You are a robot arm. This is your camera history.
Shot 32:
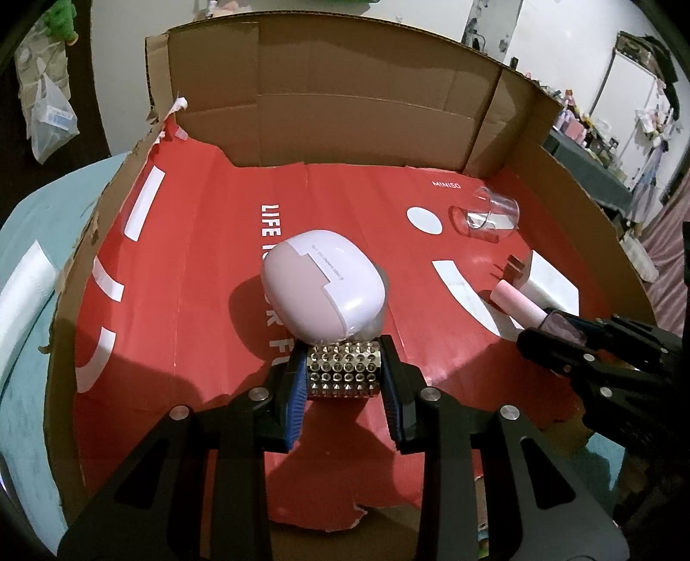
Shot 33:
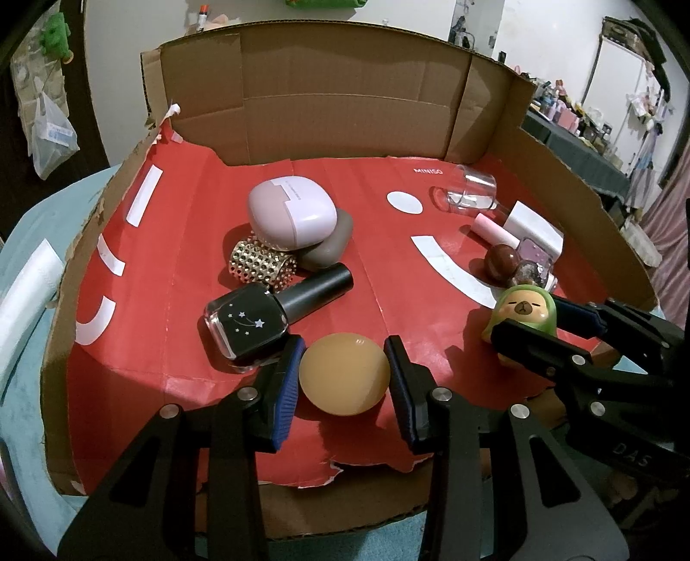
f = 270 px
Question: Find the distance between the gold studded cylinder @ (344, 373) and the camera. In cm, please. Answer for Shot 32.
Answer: 10.3

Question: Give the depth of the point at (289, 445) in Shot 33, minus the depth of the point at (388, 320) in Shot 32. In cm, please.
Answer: -4.6

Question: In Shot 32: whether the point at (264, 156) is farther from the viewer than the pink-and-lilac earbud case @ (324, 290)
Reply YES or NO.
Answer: YES.

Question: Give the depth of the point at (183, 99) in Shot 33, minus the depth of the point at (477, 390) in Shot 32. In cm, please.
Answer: 3.1

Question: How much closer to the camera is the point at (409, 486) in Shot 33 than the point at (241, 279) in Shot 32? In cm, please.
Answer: 5.4

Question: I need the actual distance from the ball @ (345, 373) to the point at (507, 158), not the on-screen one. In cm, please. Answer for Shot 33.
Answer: 29.5

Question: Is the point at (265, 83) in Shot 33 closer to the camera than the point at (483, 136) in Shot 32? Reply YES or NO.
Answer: YES.

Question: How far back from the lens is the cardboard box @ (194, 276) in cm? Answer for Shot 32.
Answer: 12.8

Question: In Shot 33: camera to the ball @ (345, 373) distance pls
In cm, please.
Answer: 10.1

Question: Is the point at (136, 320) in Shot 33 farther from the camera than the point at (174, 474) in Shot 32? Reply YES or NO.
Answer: YES.

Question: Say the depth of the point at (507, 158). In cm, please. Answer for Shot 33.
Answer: 24.4

